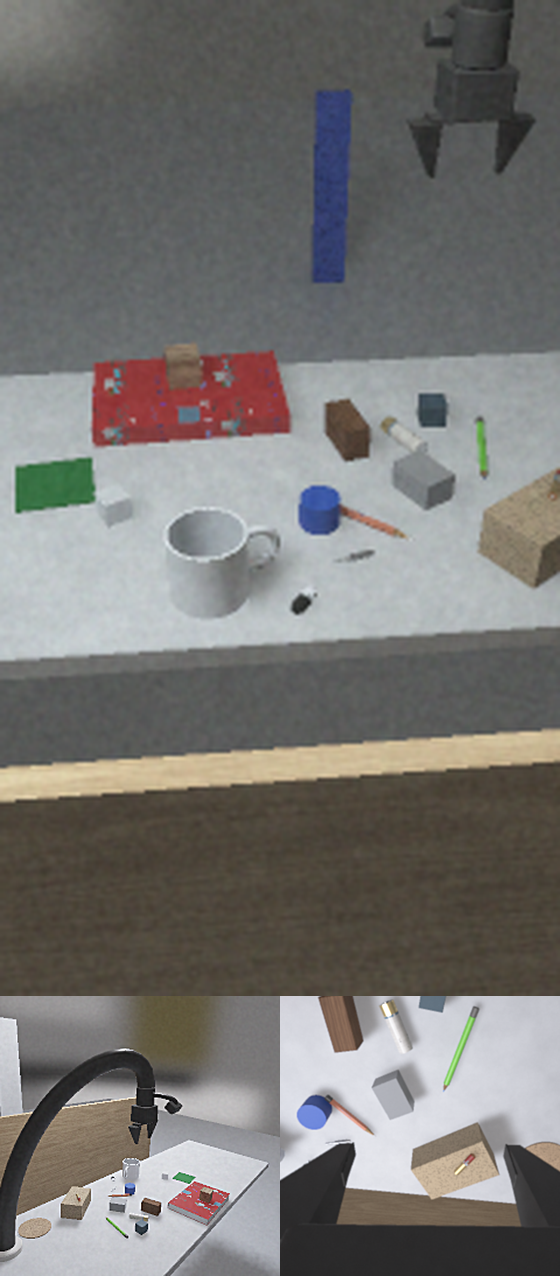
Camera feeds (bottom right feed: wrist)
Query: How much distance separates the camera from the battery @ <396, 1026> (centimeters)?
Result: ~40.2 cm
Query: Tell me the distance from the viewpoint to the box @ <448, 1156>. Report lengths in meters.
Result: ~0.475 m
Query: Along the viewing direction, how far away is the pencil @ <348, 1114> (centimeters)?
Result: ~49.7 cm
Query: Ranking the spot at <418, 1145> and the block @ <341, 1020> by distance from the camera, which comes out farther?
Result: The spot at <418, 1145>
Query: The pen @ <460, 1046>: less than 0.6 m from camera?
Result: Yes
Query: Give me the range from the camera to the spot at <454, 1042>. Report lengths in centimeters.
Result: ~43.1 cm
